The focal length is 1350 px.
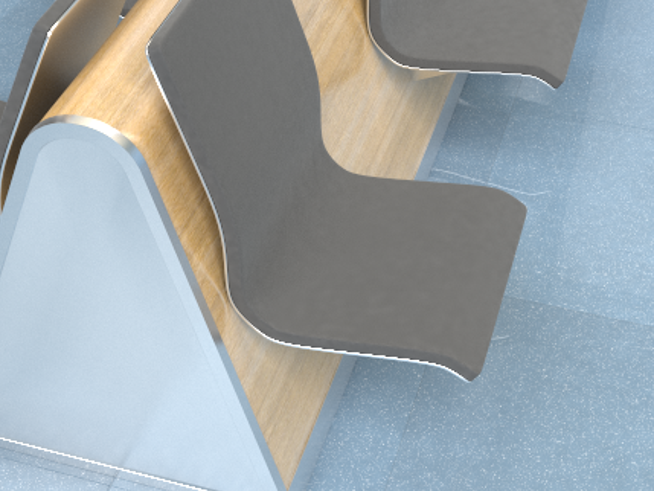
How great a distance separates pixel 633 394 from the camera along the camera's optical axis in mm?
2777

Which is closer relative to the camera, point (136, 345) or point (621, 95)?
point (136, 345)

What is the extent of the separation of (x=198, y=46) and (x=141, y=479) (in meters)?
0.85

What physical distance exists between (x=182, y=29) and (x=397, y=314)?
610 mm

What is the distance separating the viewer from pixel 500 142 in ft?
11.4

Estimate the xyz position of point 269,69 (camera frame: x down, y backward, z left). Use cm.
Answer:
(-31, -237, 10)

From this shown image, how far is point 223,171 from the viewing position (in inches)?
85.3

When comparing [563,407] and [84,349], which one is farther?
[563,407]

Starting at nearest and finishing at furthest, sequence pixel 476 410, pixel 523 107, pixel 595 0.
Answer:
pixel 476 410 < pixel 523 107 < pixel 595 0

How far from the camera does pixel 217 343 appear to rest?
2.25m

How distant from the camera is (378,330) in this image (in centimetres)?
229

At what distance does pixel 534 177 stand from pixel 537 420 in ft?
2.75

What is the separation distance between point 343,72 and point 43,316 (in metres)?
0.91

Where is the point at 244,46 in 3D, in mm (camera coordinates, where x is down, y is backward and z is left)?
(-334, -2288, 139)

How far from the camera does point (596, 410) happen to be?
8.97ft

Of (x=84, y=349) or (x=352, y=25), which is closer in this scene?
(x=84, y=349)

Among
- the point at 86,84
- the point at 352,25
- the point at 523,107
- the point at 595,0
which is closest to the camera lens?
the point at 86,84

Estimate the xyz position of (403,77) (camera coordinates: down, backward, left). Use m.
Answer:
(-0.40, -3.24, -0.18)

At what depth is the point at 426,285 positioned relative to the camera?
7.81 ft

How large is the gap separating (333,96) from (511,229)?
511 mm

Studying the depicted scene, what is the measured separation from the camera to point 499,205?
101 inches

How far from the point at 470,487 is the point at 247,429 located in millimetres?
478

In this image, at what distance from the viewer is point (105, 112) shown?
2077mm
